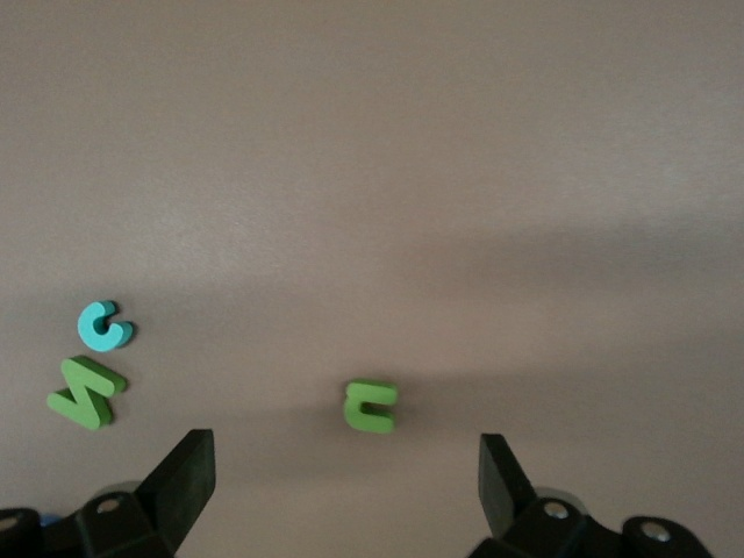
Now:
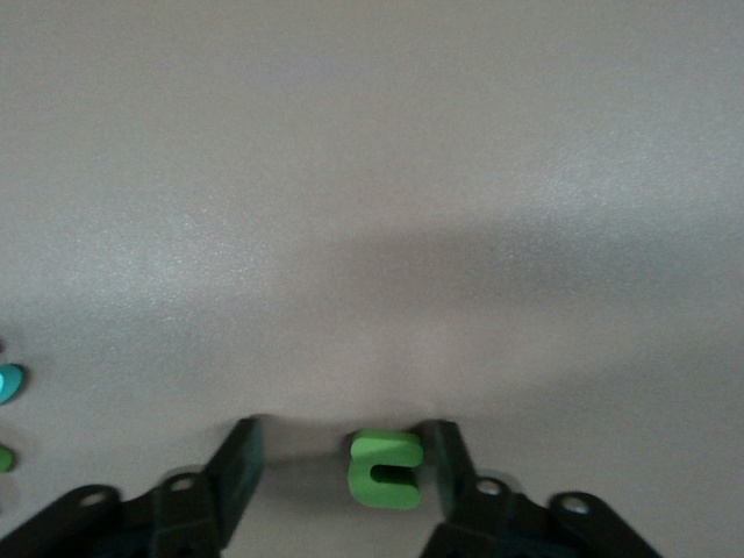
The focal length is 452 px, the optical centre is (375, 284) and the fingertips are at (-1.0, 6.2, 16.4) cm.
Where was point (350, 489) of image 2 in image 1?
[345, 417]
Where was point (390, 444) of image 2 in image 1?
[374, 389]
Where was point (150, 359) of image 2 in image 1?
[215, 324]
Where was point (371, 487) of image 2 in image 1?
[359, 417]
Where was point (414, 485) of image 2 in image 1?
[389, 417]
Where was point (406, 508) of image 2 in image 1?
[382, 432]
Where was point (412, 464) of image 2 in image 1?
[389, 403]
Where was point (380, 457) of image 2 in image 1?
[367, 397]
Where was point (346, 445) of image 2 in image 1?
[343, 387]
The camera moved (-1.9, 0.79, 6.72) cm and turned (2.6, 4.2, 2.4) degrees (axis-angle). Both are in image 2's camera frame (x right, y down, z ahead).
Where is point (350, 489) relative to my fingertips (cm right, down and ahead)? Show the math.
Same point in image 1: (345, 417)
Lens distortion: small
Without the rotation = (345, 417) rotated by (-2.6, -4.2, -2.4) degrees = (317, 443)
Shift in y = 443 - 489 = -46 px
Pixels from centre = 443 - 284 = 159 px
Depth = (focal length * move down - pixels from centre * move ahead) / shift = (452 * 0.79 - 159 * 6.72) / (-46) = (357.08 - 1068.48) / (-46) = -711.4 / (-46) = 15.5 cm
Right of the camera = (x - centre x) * depth / focal length = (350 - 375) * 15.5 / 452 = -0.9 cm
Down from the camera = (y - centre y) * depth / focal length = (489 - 284) * 15.5 / 452 = 7.0 cm
From the fingertips = (right, down, depth) - fingertips = (-0.9, 7.0, 15.5) - (-1.0, 6.2, 16.4) = (0.1, 0.8, -0.9) cm
Between the fingers? yes
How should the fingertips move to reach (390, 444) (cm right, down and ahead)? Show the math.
Same point in image 1: (374, 389)
Lens distortion: small
Without the rotation = (374, 389) rotated by (-2.6, -4.2, -2.4) degrees = (346, 412)
Shift in x = 346 - 390 = -44 px
Pixels from centre = 346 - 375 = -29 px
Depth = (focal length * move right - pixels from centre * move ahead) / shift = (452 * (-1.9) - (-29) * 6.72) / (-44) = (-858.8 - (-194.88)) / (-44) = -663.92 / (-44) = 15.1 cm
Right of the camera = (x - centre x) * depth / focal length = (390 - 375) * 15.1 / 452 = 0.5 cm
Down from the camera = (y - centre y) * depth / focal length = (444 - 284) * 15.1 / 452 = 5.3 cm
From the fingertips = (right, down, depth) - fingertips = (0.5, 5.3, 15.1) - (-1.0, 6.2, 16.4) = (1.5, -0.9, -1.3) cm
Between the fingers? yes
